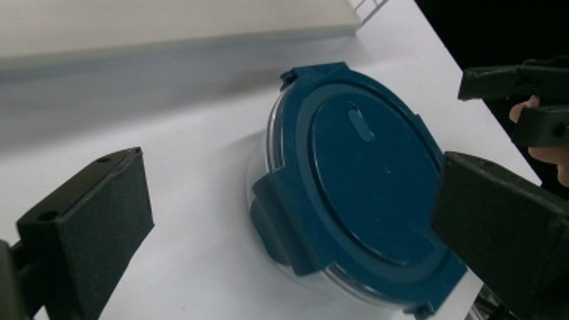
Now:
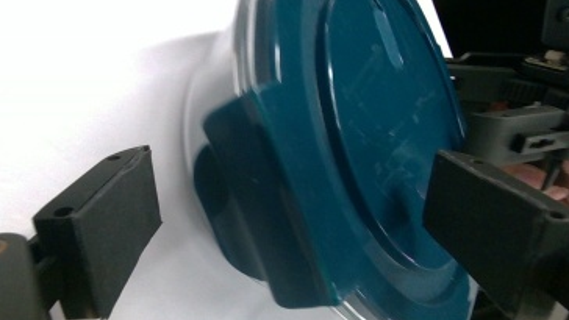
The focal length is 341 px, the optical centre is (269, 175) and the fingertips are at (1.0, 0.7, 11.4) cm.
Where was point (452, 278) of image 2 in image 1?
[430, 273]
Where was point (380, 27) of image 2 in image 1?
[353, 120]
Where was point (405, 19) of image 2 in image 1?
[379, 107]
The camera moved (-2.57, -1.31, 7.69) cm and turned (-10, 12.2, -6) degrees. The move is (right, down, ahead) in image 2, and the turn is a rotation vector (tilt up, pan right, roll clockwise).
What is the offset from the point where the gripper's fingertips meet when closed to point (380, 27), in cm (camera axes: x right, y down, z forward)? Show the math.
Match in image 1: (353, 120)
Lens distortion: small
With the camera's turn undone = (353, 120) rotated by (10, -12.2, 6) degrees = (289, 65)
Parallax in x = 289 − 380 = -91 px
Pixels from centre = 289 − 269 = 20 px
Depth = (focal length × move right − pixels from centre × move ahead) ÷ parallax = (341 × (-2.57) − 20 × 7.69) ÷ (-91) = (-876.37 − 153.8) ÷ (-91) = -1030.17 ÷ (-91) = 11.3 cm
Right of the camera = (x − centre x) × depth ÷ focal length = (380 − 269) × 11.3 ÷ 341 = 3.7 cm
Down from the camera = (y − centre y) × depth ÷ focal length = (27 − 175) × 11.3 ÷ 341 = -4.9 cm
From the fingertips = (right, down, depth) − fingertips = (3.7, -4.9, 11.3) − (1.0, 0.7, 11.4) = (2.7, -5.6, -0.1) cm
Between the fingers? no
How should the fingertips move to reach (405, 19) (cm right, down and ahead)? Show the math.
Match in image 1: (379, 107)
Lens distortion: small
With the camera's turn undone = (379, 107) rotated by (10, -12.2, 6) degrees = (316, 55)
Parallax in x = 316 − 405 = -89 px
Pixels from centre = 316 − 269 = 47 px
Depth = (focal length × move right − pixels from centre × move ahead) ÷ parallax = (341 × (-2.57) − 47 × 7.69) ÷ (-89) = (-876.37 − 361.43) ÷ (-89) = -1237.8 ÷ (-89) = 13.9 cm
Right of the camera = (x − centre x) × depth ÷ focal length = (405 − 269) × 13.9 ÷ 341 = 5.5 cm
Down from the camera = (y − centre y) × depth ÷ focal length = (19 − 175) × 13.9 ÷ 341 = -6.4 cm
From the fingertips = (right, down, depth) − fingertips = (5.5, -6.4, 13.9) − (1.0, 0.7, 11.4) = (4.5, -7.1, 2.5) cm
Between the fingers? no
